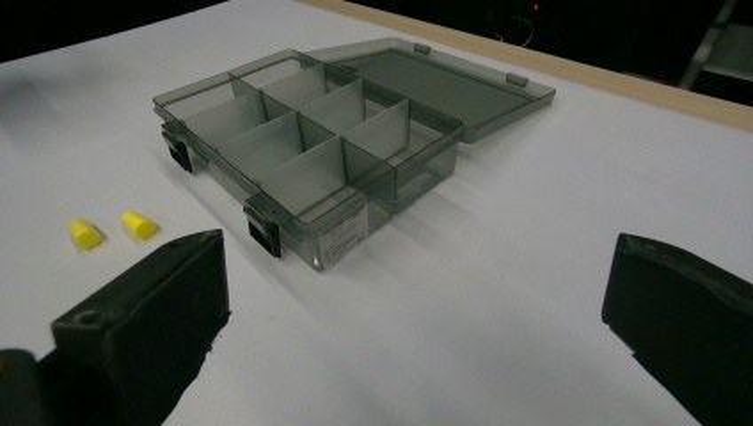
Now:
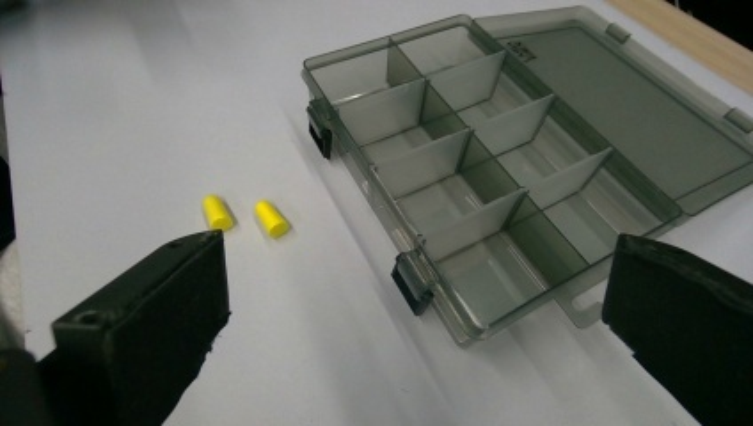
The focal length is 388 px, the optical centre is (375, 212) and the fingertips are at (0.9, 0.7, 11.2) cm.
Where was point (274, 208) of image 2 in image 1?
[140, 215]
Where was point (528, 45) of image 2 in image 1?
[352, 65]
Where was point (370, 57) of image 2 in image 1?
[217, 90]
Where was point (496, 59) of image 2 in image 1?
[317, 70]
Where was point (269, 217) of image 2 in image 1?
[134, 221]
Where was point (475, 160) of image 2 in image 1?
[311, 137]
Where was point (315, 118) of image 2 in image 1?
[169, 137]
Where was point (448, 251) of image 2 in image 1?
[301, 207]
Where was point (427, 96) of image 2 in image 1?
[265, 103]
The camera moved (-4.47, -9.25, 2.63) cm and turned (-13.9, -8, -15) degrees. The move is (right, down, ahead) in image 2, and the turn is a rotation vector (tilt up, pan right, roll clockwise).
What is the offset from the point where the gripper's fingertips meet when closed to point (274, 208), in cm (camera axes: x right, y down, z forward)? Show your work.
Same point in image 1: (140, 215)
Lens distortion: small
Corrected for the turn = (140, 215) rotated by (13.9, 8, 15) degrees = (219, 70)
Shift in y = 70 - 208 = -138 px
Pixels from centre = 70 - 212 = -142 px
Depth = (focal length · move down - pixels from centre · move ahead) / shift = (388 · (-9.25) - (-142) · 2.63) / (-138) = (-3589 - (-373.46)) / (-138) = -3215.54 / (-138) = 23.3 cm
Right of the camera = (x - centre x) · depth / focal length = (274 - 375) · 23.3 / 388 = -6.1 cm
Down from the camera = (y - centre y) · depth / focal length = (208 - 212) · 23.3 / 388 = -0.2 cm
From the fingertips = (right, down, depth) - fingertips = (-6.1, -0.2, 23.3) - (0.9, 0.7, 11.2) = (-7.0, -0.9, 12.1) cm
If I closed now, would that point be between the fingertips? no
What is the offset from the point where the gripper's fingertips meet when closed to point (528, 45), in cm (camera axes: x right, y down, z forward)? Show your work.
Same point in image 1: (352, 65)
Lens distortion: small
Corrected for the turn = (352, 65) rotated by (13.9, 8, 15) degrees = (465, -51)
Shift in y = -51 - 45 = -96 px
Pixels from centre = -51 - 212 = -263 px
Depth = (focal length · move down - pixels from centre · move ahead) / shift = (388 · (-9.25) - (-263) · 2.63) / (-96) = (-3589 - (-691.69)) / (-96) = -2897.31 / (-96) = 30.2 cm
Right of the camera ≈ 12.0 cm
Down from the camera ≈ -13.2 cm
From the fingertips = (right, down, depth) - fingertips = (12.0, -13.2, 30.2) - (0.9, 0.7, 11.2) = (11.1, -13.9, 19.0) cm
If I closed now, would that point be between the fingertips? no
